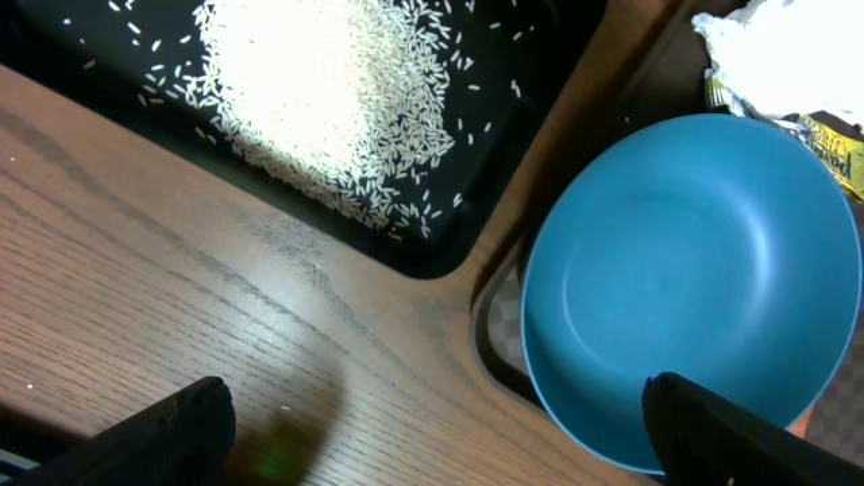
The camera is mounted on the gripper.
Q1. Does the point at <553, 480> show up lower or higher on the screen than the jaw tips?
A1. lower

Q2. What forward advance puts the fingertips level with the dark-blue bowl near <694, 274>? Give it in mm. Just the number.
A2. 175

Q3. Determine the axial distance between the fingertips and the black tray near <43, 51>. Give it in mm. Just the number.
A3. 168

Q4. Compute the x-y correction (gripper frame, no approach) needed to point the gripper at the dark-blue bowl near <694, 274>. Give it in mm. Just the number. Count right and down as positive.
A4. 169, 71

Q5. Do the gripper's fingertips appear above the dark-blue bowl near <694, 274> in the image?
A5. no

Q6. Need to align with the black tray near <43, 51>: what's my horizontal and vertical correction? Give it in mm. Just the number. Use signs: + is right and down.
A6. -197, -63

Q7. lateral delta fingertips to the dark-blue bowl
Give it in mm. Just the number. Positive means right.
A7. 169

